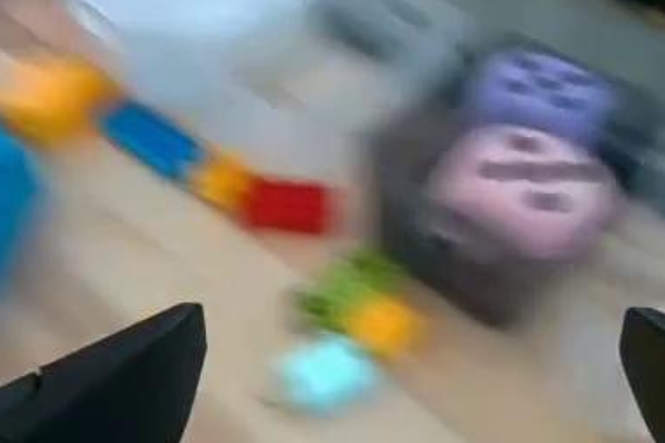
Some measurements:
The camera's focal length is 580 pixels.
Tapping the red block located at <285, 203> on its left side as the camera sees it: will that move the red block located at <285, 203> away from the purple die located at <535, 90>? no
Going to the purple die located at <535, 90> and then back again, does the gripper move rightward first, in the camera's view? yes
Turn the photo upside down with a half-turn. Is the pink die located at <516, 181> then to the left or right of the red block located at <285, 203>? left
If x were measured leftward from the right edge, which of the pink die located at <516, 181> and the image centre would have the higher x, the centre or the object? the centre
